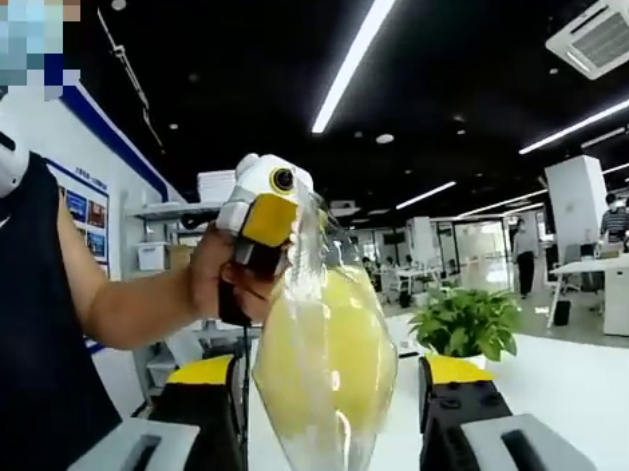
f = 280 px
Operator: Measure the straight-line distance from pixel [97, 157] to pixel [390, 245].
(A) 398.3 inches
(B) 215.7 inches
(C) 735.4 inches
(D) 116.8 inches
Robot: B
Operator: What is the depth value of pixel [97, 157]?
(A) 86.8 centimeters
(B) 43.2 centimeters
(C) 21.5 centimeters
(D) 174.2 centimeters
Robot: D
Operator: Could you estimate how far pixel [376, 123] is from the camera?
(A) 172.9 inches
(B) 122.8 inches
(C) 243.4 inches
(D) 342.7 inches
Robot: B
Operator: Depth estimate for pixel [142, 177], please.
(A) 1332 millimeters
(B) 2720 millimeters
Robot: B
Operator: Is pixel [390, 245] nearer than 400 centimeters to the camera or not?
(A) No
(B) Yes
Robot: A
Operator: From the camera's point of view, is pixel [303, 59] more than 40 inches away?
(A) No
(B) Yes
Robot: B
